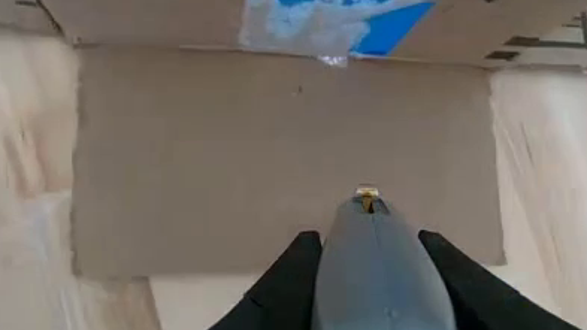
For this image, is the spot at pixel (468,102) less than 50cm away from the camera?
Answer: yes
How far is the spot at pixel (447,176) located from the spot at pixel (462,169) in cm? Leave out the unit.
Answer: 1
Camera distance of the spot at pixel (447,176) in cm? Leave out the unit.
Answer: 23
Distance of the spot at pixel (463,145) from the lens in cm? Leave out the unit.
Answer: 24
